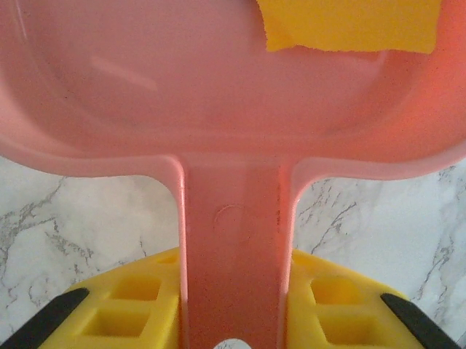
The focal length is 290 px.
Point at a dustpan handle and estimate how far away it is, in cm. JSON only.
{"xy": [235, 235], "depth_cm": 6.7}
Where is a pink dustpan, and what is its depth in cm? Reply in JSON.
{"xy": [164, 90], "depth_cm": 9.0}
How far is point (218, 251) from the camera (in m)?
0.07
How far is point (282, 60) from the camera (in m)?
0.09
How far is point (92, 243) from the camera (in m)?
0.11
